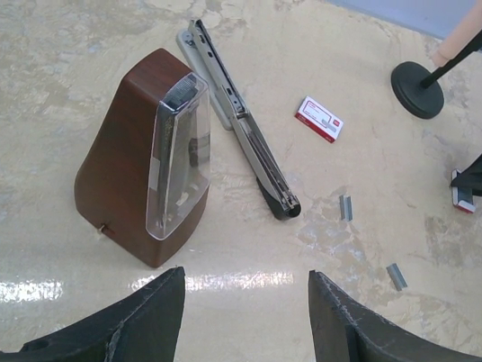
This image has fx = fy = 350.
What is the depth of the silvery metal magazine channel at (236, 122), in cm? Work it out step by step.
True span ~ 3.6 cm
Edge pixels: (226, 128), (251, 114)
Span in pixels = sqrt((251 - 226)**2 + (128 - 114)**2) = 29 px
Distance from the camera = focal length * true span / span in pixels = 350 * 3.6 / 29 = 43.4 cm
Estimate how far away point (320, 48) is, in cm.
57.3
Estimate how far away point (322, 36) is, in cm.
58.5
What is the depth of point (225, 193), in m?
0.416
